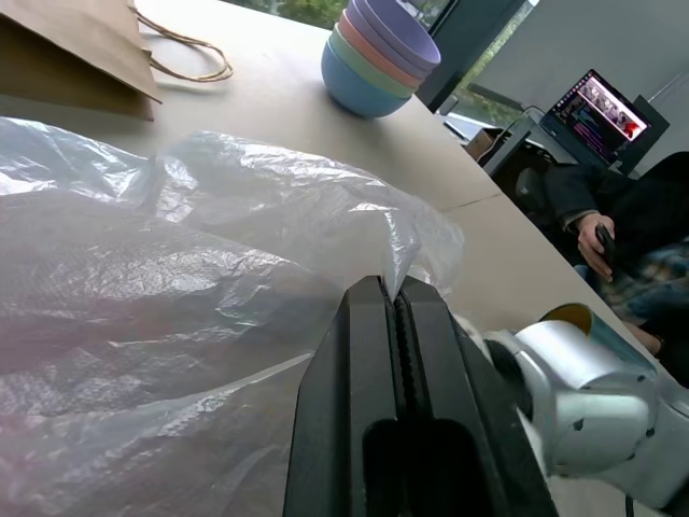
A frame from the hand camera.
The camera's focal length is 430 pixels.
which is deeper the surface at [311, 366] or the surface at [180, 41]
surface at [180, 41]
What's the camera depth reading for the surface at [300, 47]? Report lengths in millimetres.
561
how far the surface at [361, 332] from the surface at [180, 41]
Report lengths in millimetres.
443
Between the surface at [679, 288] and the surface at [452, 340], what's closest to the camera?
surface at [452, 340]
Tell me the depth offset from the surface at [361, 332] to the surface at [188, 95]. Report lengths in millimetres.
300
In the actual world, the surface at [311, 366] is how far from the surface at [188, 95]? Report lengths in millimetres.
367
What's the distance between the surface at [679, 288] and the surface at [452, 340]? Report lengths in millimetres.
1124
